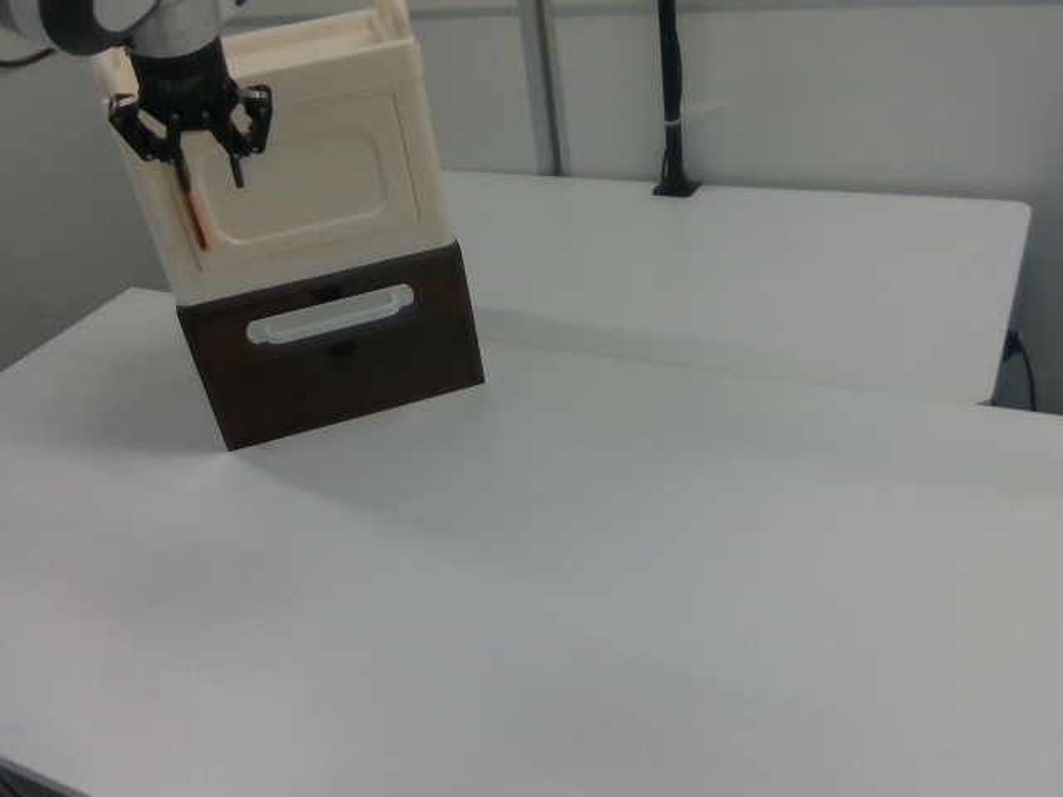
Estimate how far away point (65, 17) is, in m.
0.660
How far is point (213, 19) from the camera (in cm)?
79.8
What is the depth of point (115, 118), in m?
0.874
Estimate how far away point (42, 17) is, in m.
0.657
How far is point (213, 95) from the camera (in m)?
0.851
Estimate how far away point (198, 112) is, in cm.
88.4
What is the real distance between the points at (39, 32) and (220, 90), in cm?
19.5
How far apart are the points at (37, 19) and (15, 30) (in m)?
0.039
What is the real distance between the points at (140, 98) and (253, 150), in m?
0.104
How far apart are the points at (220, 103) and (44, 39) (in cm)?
21.1
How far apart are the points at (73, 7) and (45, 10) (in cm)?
1.7
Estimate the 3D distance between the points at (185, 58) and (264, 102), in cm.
9.0
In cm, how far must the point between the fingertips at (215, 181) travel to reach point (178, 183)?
3.4
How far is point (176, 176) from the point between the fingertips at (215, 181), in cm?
3.7
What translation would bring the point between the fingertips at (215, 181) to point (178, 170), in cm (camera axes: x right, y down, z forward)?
-2.3, -0.3, -3.5
